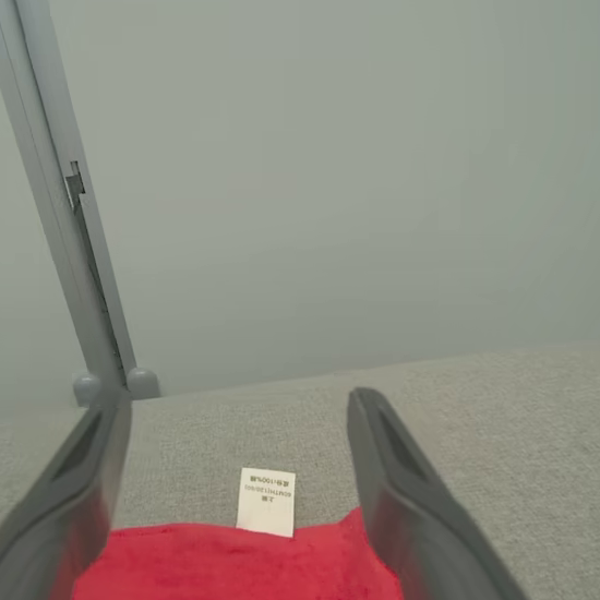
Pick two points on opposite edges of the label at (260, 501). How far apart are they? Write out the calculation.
True size ≈ 2.5 cm
Endpoints: (239, 500), (294, 504)
Size in the image = sqrt((294 - 239)^2 + (504 - 500)^2) = 55 px
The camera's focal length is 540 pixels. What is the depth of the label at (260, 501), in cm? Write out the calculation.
Distance from the camera = focal length * true size / size in the image = 540 * 2.5 / 55 = 24.5 cm
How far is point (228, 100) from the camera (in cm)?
55.9
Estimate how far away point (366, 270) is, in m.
0.636
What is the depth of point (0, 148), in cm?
57.8
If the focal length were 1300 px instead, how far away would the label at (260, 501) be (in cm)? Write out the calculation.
Distance from the camera = focal length * true size / size in the image = 1300 * 2.5 / 55 = 59.1 cm
